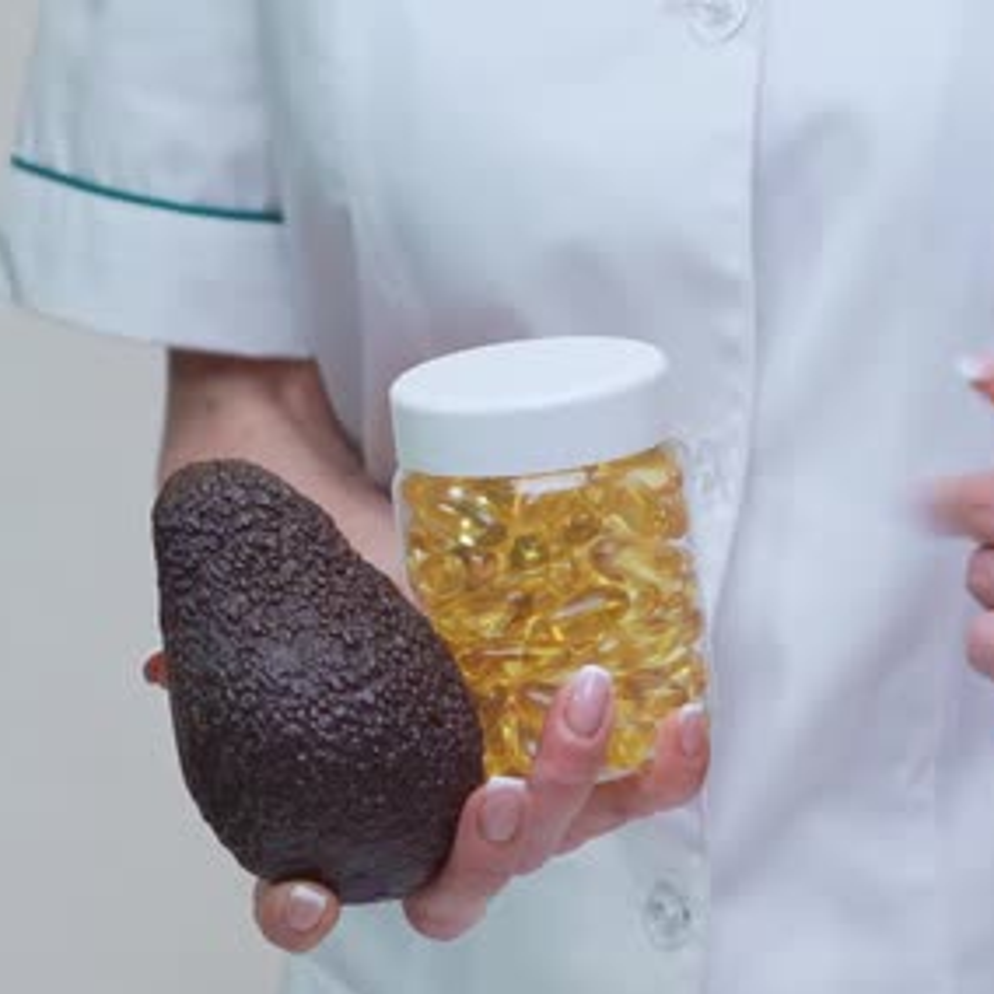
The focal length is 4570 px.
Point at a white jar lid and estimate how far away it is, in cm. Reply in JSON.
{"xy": [530, 407], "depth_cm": 114.8}
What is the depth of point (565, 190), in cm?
122.1
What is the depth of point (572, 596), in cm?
118.8
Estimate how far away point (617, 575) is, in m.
1.19
